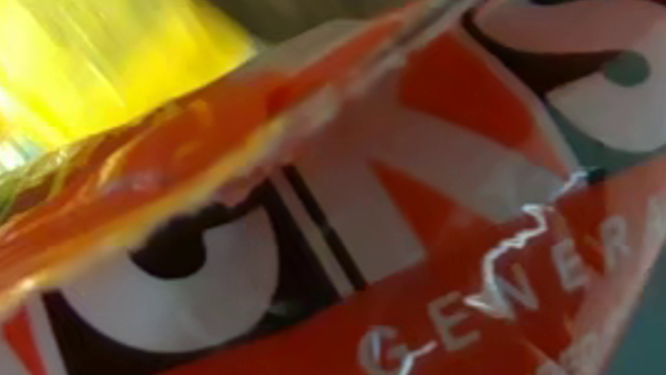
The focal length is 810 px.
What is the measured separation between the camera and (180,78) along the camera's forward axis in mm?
191

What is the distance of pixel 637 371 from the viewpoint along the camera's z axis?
0.32 metres

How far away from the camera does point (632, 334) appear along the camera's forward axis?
318mm

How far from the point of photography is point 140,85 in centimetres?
18.8

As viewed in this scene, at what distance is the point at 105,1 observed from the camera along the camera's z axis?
181 mm

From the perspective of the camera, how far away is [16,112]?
18.0 cm
